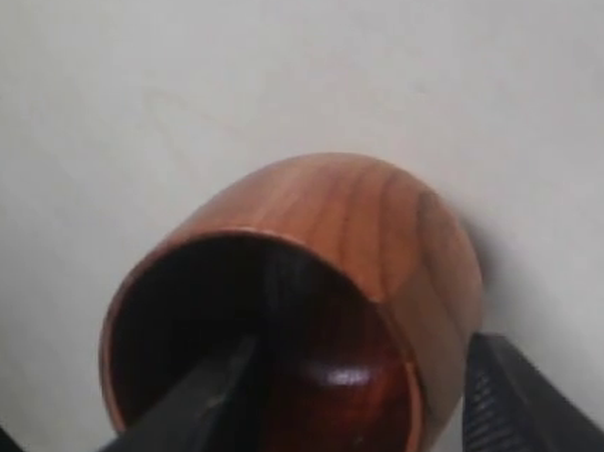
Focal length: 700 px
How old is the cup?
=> Can't tell from the photo.
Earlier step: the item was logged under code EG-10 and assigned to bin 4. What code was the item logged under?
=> EG-10
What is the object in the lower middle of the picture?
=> It is a reddish-brown cup that looks like wood.
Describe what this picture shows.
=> A brown, wood-grained cup lies on its side on a pale surface, with dark gripper fingers at the bottom of the view.
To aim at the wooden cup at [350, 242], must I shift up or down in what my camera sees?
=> up
